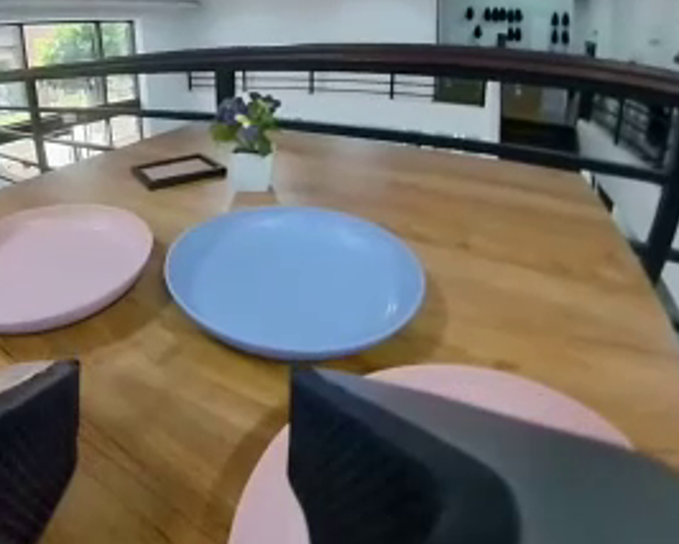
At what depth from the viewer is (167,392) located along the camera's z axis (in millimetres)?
267

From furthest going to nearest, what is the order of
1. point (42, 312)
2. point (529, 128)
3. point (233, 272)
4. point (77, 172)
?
1. point (529, 128)
2. point (77, 172)
3. point (233, 272)
4. point (42, 312)

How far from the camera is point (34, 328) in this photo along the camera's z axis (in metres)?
0.258

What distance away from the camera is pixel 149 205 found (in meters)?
0.517

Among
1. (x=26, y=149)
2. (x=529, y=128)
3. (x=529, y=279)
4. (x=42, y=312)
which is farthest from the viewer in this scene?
(x=529, y=128)

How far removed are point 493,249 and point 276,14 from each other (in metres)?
6.249

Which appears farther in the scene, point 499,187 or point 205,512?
point 499,187

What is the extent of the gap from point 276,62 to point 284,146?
34.3cm

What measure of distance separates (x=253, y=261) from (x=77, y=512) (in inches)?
11.26

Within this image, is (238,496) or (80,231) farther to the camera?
(80,231)

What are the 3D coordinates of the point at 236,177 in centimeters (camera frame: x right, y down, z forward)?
(-15.6, -14.6, 57.9)

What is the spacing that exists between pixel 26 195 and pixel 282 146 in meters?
0.547

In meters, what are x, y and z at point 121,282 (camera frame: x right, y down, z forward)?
(-0.189, 0.016, 0.309)

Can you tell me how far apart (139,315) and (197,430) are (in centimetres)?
13.6

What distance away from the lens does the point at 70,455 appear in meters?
0.080

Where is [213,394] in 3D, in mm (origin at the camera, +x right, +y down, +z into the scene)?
(-86, 92, 275)

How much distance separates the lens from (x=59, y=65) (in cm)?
125.3

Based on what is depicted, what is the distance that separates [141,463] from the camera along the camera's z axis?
218mm

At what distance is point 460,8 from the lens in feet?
16.747

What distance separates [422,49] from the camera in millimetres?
883

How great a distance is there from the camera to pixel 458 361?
1.126 feet

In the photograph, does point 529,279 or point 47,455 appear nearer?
point 47,455
